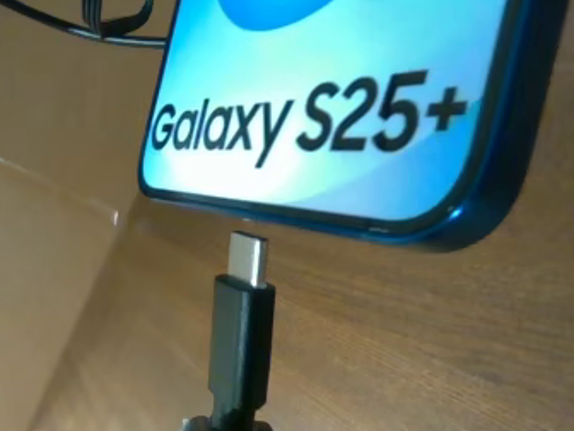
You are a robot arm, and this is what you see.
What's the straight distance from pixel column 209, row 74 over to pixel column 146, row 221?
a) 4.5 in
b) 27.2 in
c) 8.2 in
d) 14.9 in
b
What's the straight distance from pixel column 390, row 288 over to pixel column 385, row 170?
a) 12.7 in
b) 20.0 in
a
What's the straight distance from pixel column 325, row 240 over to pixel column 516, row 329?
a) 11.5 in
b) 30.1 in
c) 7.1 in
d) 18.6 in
c
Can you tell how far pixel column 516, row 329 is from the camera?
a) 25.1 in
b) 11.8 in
b
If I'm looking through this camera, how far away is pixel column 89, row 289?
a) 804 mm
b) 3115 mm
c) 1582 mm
a
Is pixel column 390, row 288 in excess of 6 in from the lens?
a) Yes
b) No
a
